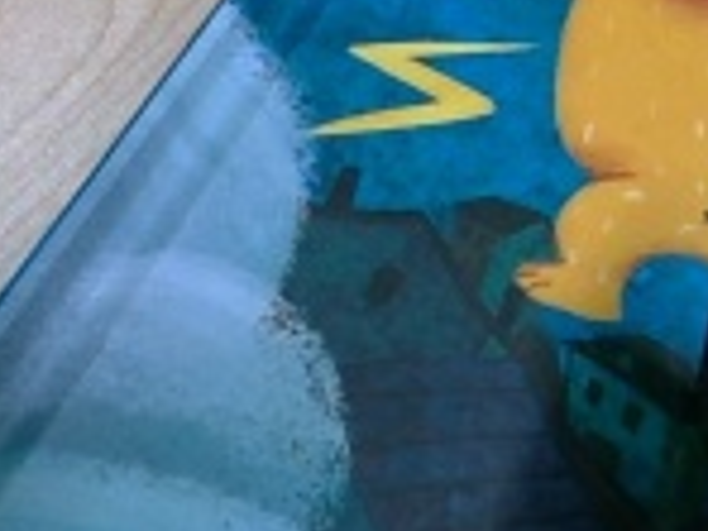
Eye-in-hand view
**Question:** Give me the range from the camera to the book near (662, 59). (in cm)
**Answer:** About 12.1 cm.

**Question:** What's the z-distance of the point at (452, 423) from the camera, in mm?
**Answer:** About 100 mm.

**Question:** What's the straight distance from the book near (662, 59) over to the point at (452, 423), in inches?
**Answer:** About 2.0 in.

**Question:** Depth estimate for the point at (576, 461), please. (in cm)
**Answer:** About 10.2 cm.

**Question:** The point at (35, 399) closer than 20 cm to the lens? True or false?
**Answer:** True.

